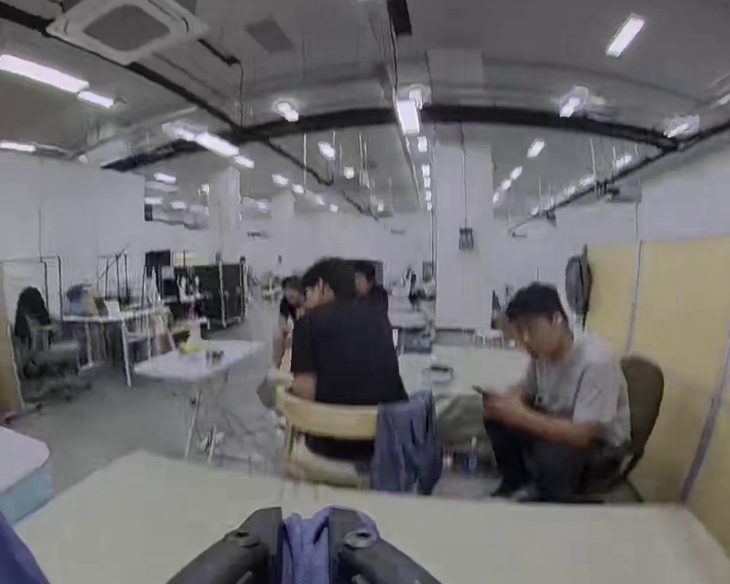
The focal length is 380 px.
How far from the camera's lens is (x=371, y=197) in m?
7.811

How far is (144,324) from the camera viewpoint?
12.267ft

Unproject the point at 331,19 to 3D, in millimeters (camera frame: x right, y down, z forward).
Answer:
(-377, -4445, 5177)

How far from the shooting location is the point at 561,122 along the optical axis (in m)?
5.501

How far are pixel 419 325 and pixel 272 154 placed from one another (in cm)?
487.5

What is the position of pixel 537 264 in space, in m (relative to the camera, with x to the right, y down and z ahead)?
(3.185, -0.578, 6.623)

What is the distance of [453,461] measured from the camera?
1981mm

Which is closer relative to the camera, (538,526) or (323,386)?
(538,526)

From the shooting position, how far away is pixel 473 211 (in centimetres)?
640.5

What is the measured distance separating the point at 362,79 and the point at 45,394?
6.321 meters

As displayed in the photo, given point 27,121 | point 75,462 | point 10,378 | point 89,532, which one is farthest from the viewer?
point 27,121

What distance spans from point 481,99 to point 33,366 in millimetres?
7548

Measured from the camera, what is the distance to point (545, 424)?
118.4 cm

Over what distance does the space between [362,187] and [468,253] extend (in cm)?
271.5

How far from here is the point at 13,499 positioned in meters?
0.605

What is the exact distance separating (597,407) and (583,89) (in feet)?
24.682

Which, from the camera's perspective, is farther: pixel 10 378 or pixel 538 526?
pixel 10 378

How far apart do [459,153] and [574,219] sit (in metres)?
3.623

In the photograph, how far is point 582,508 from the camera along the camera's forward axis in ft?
2.960

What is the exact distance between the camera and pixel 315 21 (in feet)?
17.112

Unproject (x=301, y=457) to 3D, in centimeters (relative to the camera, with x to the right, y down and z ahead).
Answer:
(-23.3, 63.0, 133.5)

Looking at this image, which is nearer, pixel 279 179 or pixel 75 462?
pixel 75 462

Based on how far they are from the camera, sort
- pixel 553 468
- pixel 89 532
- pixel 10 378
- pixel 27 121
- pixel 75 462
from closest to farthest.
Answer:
1. pixel 89 532
2. pixel 553 468
3. pixel 75 462
4. pixel 10 378
5. pixel 27 121
